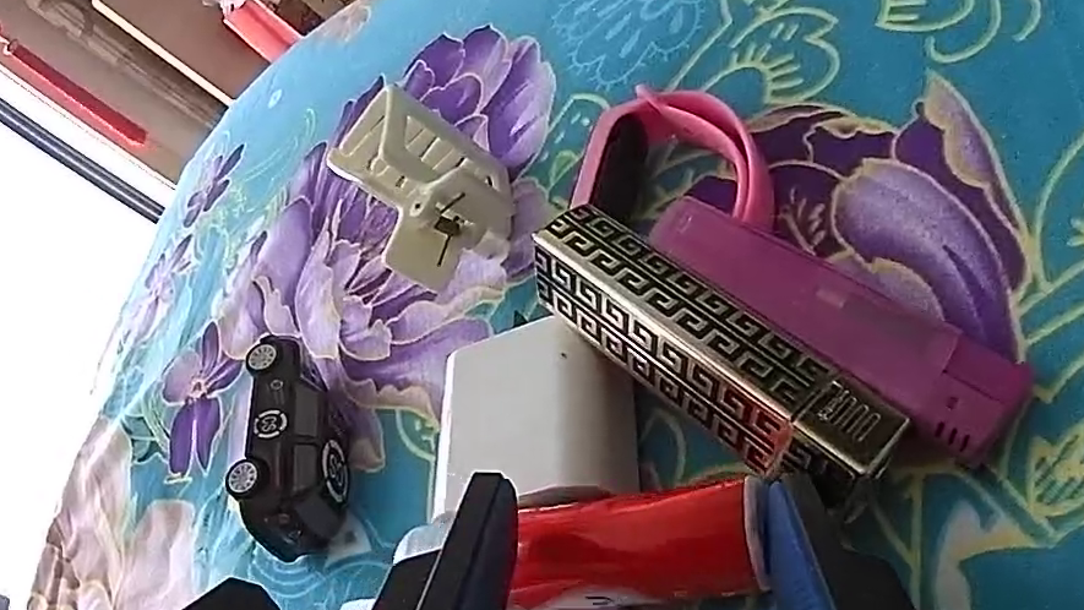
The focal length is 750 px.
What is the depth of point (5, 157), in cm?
114.7
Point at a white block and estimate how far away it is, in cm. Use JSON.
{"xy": [534, 410], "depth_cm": 14.6}
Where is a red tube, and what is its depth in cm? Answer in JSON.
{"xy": [637, 545], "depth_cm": 12.0}
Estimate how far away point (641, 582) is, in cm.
11.9
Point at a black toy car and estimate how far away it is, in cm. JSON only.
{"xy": [286, 447], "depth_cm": 19.2}
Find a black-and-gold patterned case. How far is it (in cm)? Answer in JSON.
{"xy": [709, 341], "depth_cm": 12.7}
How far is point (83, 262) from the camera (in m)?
1.312
